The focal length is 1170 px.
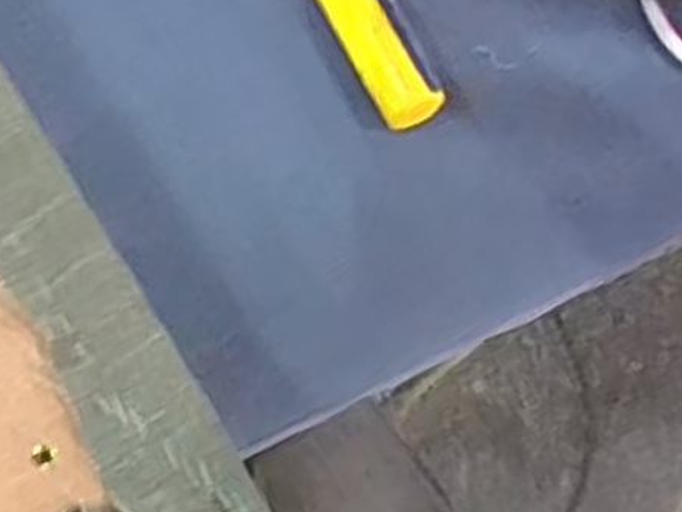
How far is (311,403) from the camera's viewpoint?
1.575 ft

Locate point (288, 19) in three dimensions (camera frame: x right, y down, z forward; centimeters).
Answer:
(-2.5, -10.7, 52.3)

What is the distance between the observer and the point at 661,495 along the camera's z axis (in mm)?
1266

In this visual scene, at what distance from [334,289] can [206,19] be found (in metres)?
0.134

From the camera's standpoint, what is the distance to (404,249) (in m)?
0.506

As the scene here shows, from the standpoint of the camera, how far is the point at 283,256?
1.620ft

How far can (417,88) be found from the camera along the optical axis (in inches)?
19.60

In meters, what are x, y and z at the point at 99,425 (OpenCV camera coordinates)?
(-0.084, 0.058, 0.402)

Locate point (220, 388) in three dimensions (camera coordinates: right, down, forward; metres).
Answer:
(-0.050, 0.053, 0.477)

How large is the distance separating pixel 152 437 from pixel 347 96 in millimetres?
186

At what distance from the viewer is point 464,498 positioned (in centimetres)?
124.7

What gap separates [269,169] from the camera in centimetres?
50.1

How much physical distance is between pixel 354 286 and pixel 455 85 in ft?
0.349

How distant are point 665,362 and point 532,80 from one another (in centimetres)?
83.8

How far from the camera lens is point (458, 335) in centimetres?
50.1

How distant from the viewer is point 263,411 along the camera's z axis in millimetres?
478
